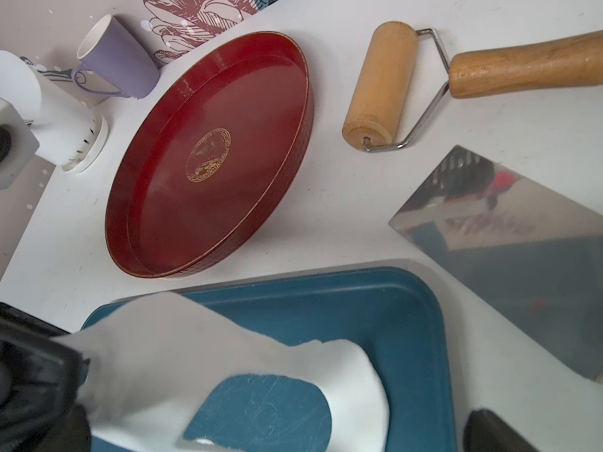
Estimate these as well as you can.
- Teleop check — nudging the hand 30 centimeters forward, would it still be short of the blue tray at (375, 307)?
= Nope
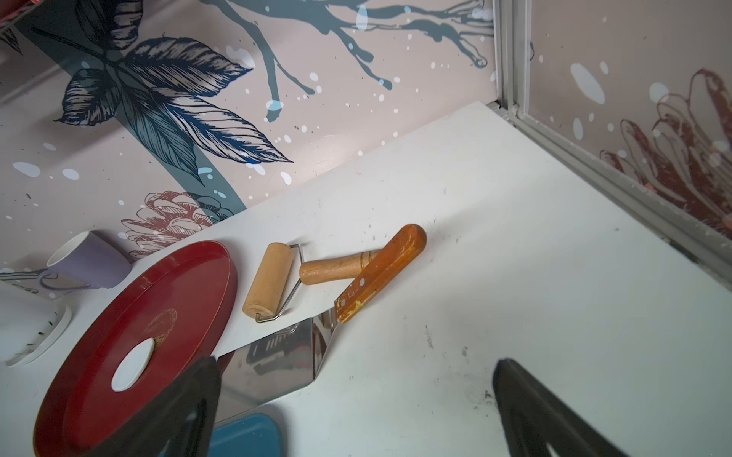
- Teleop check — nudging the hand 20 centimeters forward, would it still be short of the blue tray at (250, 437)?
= Nope
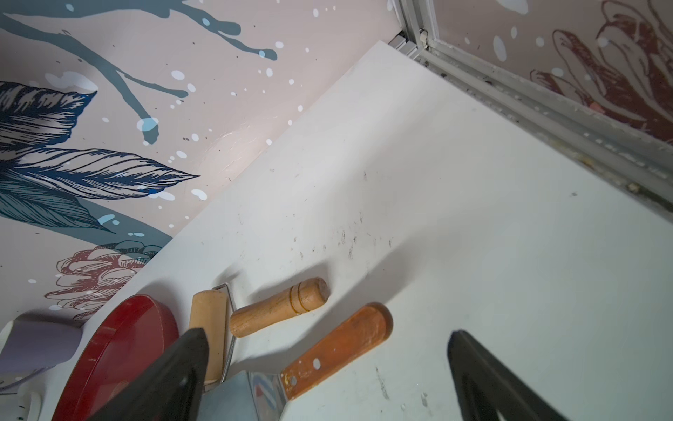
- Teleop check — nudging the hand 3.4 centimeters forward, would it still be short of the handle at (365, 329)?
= Yep
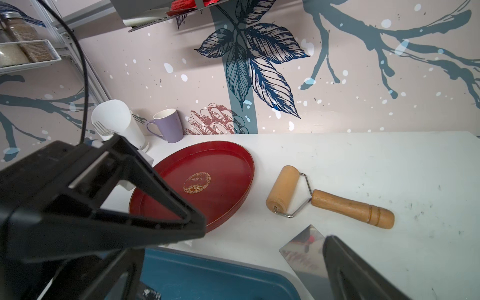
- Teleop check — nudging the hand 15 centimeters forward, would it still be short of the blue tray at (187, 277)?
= Nope
